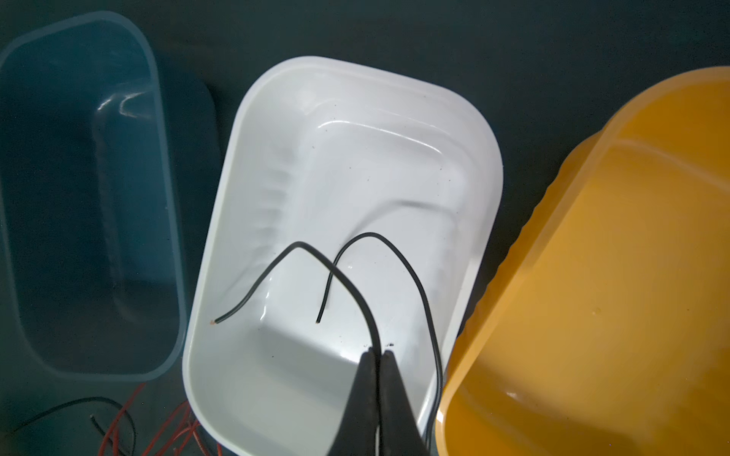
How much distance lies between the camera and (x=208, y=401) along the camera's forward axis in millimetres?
180

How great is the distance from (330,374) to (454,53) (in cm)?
26.4

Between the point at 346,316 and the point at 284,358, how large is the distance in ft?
0.22

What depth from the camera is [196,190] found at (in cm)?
19.1

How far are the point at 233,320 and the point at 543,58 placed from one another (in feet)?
0.97

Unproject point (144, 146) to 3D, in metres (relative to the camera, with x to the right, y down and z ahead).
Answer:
(-0.225, -0.067, 0.247)

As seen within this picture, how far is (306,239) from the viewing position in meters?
0.22

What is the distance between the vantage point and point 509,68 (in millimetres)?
187

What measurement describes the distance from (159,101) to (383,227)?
172 mm

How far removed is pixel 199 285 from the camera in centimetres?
17.0

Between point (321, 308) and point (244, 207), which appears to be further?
point (321, 308)

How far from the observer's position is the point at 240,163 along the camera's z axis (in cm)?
16.6

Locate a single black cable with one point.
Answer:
(350, 284)

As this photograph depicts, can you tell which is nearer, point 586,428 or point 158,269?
point 586,428

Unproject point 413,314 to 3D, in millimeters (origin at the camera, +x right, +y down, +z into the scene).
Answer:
(29, 71, 205)

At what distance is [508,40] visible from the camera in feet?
0.61

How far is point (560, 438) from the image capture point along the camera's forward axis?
0.19 metres

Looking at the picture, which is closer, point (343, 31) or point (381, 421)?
point (381, 421)
